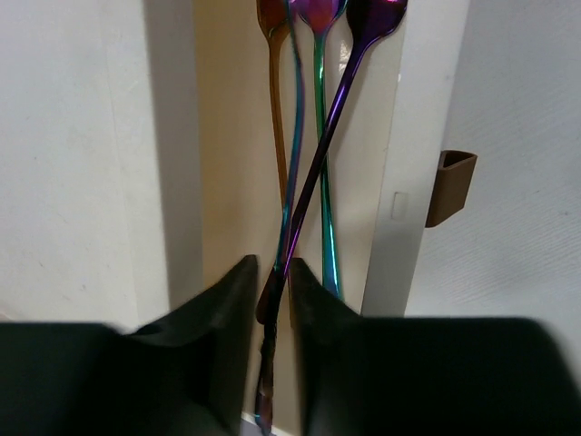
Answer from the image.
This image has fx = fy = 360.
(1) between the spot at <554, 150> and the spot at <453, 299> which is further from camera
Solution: spot at <453, 299>
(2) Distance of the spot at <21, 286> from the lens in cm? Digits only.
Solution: 19.8
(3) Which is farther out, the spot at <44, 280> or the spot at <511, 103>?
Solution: spot at <511, 103>
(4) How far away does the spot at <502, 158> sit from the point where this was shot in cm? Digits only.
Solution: 27.8
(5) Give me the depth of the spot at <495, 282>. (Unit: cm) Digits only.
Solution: 31.2
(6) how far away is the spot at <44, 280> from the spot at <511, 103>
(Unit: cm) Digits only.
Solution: 32.9
